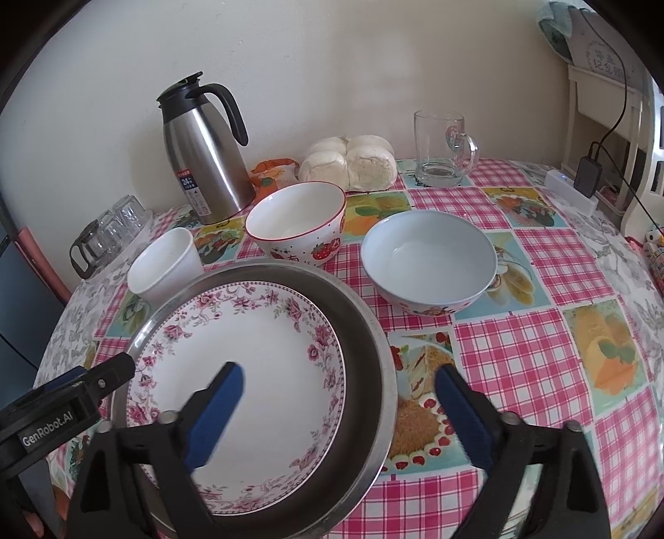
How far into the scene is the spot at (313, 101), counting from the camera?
40.3 cm
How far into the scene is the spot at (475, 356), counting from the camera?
18.6 cm
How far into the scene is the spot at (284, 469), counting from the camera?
12.3 cm
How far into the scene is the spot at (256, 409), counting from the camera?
16.8 cm
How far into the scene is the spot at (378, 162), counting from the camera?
33.1 cm
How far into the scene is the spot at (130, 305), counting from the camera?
32.2 cm
